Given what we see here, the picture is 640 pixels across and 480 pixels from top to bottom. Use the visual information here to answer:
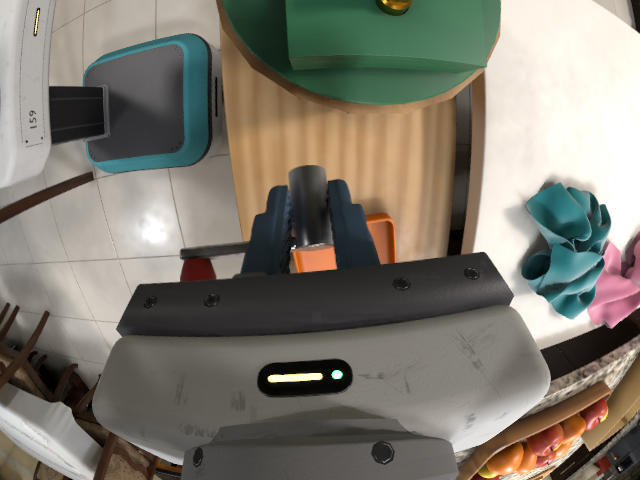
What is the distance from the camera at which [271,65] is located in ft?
0.434

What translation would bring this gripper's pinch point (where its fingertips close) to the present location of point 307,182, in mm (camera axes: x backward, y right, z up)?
(8, -1, 7)

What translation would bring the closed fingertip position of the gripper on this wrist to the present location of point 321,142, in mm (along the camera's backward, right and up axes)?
(-157, 8, 88)

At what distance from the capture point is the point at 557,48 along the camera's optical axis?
21.0 centimetres

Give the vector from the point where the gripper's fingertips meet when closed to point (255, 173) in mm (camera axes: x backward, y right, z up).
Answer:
(-169, -71, 55)

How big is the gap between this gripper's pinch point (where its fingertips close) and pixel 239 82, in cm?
21.7

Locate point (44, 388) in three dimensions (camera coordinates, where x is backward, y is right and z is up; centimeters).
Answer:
(-114.4, -190.2, -102.5)

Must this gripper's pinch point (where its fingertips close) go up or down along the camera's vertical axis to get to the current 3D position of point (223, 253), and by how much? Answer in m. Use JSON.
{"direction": "down", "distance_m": 0.031}

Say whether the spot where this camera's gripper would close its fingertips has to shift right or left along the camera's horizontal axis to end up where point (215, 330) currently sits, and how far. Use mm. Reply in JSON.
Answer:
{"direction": "left", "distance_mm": 19}

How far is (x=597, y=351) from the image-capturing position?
442 millimetres

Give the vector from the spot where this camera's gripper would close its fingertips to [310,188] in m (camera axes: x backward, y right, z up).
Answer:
(0.009, 0.001, 0.004)

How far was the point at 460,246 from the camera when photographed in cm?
104.2

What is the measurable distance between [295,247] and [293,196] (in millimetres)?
28

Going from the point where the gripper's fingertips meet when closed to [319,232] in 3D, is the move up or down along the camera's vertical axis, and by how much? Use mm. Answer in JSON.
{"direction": "down", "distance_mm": 20}

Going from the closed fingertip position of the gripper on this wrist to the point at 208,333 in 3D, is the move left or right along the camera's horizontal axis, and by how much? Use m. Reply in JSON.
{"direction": "left", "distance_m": 0.021}

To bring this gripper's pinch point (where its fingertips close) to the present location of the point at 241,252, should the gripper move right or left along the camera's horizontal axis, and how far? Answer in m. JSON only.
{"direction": "left", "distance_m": 0.036}

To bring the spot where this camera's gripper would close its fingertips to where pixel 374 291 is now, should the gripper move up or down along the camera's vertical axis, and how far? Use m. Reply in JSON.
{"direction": "down", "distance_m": 0.037}

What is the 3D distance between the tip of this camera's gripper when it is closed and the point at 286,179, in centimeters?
18.3

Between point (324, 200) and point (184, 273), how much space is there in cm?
8.8
